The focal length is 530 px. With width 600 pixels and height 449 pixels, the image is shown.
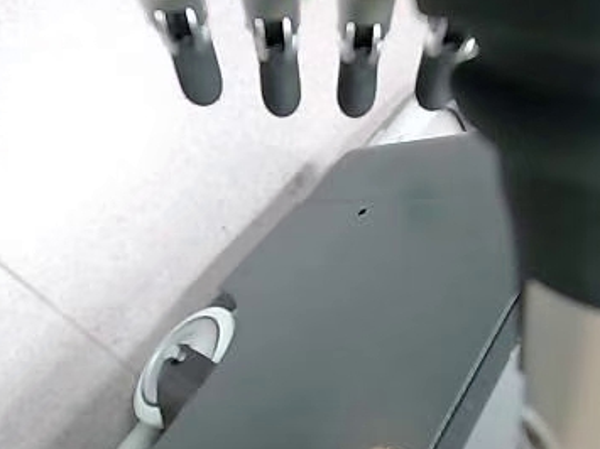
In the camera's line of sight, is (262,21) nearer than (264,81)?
Yes

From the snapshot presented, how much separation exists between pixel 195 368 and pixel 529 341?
49.1 cm

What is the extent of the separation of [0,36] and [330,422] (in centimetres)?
50.8

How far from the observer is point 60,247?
1.933 feet

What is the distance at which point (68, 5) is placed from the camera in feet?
2.02

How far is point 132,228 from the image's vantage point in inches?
24.84

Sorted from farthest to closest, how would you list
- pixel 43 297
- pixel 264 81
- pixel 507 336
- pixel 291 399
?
1. pixel 43 297
2. pixel 291 399
3. pixel 507 336
4. pixel 264 81

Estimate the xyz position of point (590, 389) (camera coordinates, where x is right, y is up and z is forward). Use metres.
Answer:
(0.038, -0.021, 0.064)

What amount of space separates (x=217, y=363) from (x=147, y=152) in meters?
0.28

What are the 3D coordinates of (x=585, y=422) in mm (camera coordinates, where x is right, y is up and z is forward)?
(39, -27, 67)

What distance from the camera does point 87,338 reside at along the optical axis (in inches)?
23.34

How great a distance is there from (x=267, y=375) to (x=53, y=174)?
33.2 centimetres

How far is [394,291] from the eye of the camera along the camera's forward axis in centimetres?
42.1

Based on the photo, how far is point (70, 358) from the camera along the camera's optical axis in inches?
22.92

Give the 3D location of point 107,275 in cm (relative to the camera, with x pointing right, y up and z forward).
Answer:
(-21.6, -6.0, 61.1)

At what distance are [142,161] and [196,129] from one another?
0.266 ft

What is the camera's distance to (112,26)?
2.097 feet

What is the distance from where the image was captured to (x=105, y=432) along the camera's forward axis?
1.947 feet

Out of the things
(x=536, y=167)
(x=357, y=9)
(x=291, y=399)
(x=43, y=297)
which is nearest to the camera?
(x=536, y=167)

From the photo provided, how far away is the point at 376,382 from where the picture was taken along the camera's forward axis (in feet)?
1.17

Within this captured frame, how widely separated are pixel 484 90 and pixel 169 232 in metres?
0.62

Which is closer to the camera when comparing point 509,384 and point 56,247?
point 509,384

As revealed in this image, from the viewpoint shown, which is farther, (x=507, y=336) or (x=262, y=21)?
(x=507, y=336)
